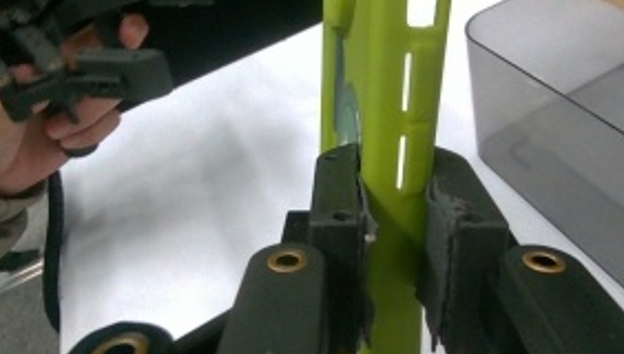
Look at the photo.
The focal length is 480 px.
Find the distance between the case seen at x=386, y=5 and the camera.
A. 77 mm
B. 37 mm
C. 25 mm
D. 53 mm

A

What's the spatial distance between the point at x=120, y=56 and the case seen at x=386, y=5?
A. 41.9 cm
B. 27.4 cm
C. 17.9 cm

C

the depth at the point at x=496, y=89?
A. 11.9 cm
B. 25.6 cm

B

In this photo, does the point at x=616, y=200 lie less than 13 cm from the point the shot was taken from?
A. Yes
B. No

B

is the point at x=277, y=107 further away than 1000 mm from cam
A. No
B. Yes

A

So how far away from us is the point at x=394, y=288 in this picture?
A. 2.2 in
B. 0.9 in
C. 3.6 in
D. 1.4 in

C

